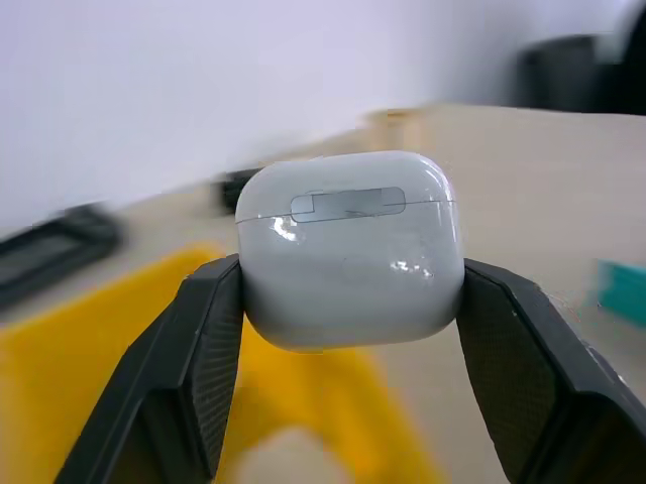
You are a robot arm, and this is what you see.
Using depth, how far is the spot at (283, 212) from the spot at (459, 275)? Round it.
about 4 cm

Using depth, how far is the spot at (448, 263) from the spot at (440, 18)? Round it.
about 89 cm

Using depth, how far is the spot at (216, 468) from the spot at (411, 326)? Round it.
about 5 cm

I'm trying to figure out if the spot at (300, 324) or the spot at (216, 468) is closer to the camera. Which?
the spot at (216, 468)

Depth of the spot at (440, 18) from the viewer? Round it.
about 81 cm

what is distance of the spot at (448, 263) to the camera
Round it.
about 9 cm

